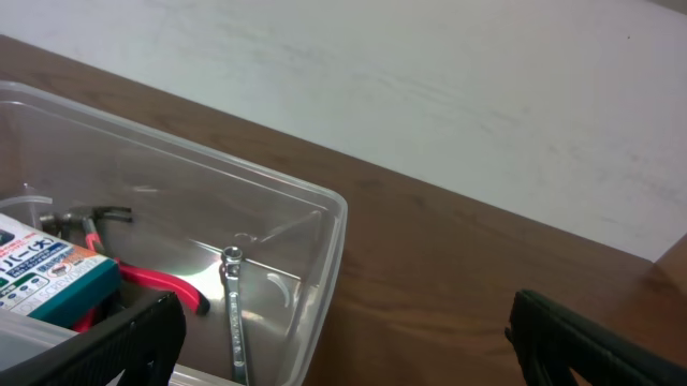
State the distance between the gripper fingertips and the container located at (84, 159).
318 mm
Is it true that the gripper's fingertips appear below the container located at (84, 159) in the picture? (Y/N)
Y
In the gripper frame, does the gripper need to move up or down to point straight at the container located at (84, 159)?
down
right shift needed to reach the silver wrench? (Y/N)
N
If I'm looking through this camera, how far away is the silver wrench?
337 mm
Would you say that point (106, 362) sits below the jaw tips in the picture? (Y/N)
Y
